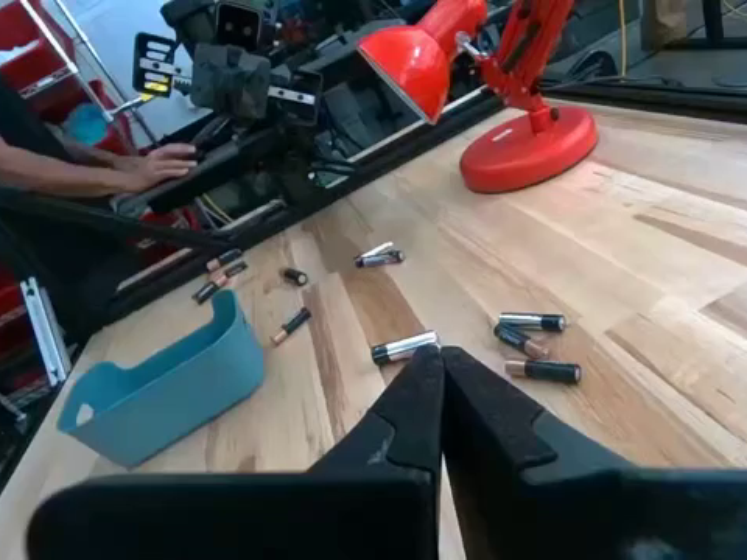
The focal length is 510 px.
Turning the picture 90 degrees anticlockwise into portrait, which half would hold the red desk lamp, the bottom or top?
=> top
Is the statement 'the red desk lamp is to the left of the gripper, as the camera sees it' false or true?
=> false
